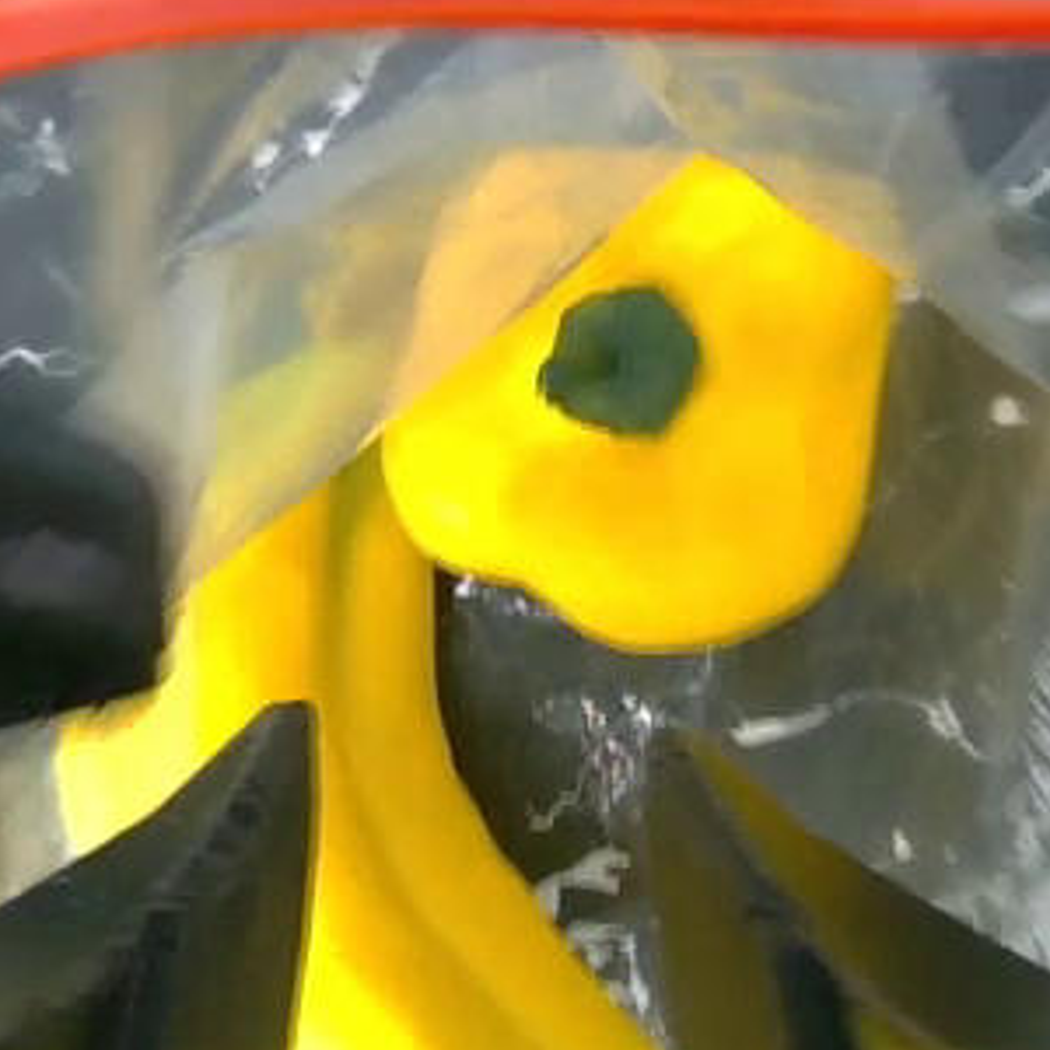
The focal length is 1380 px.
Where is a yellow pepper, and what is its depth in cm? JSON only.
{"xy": [652, 456], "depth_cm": 18.4}
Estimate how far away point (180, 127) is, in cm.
29.3
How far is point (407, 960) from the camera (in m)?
0.210
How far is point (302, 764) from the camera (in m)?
0.148
